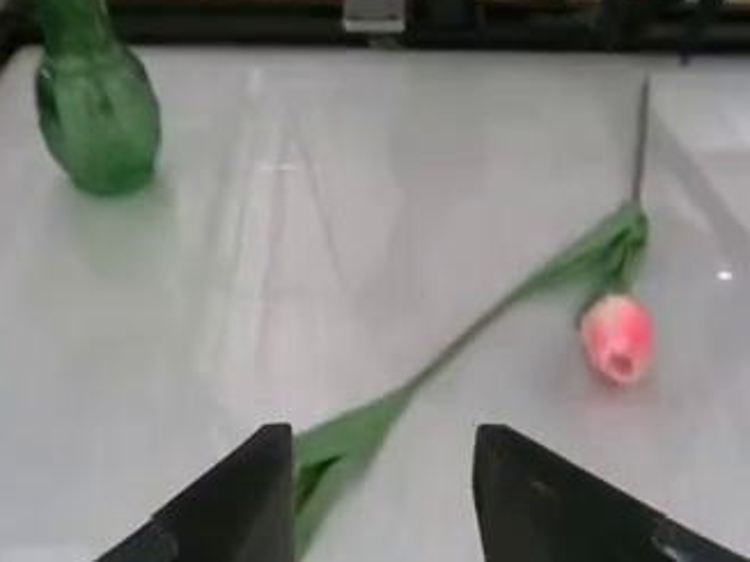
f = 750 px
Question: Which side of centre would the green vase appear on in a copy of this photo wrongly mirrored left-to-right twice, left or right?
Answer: left

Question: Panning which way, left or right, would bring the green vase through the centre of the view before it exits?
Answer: left

